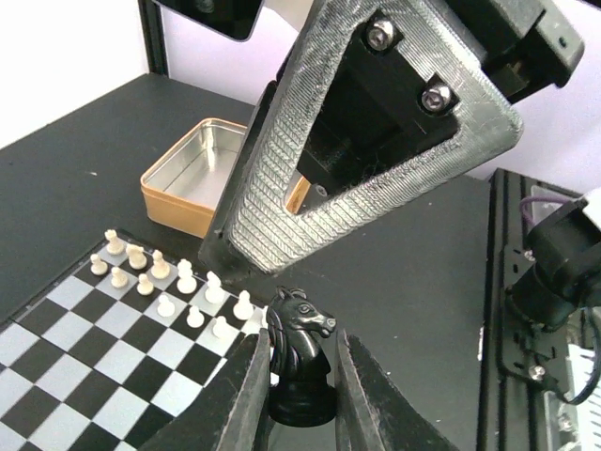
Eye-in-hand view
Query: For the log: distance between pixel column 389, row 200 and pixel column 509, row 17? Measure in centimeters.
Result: Approx. 5.7 cm.
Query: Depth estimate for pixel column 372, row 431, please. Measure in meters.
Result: Approx. 0.057 m.
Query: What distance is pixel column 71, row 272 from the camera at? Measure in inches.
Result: Approx. 15.4 in.
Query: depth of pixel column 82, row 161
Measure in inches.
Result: Approx. 21.4 in.
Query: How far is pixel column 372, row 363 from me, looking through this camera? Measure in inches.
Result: Approx. 3.0 in.
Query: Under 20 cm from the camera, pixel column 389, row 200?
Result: Yes.
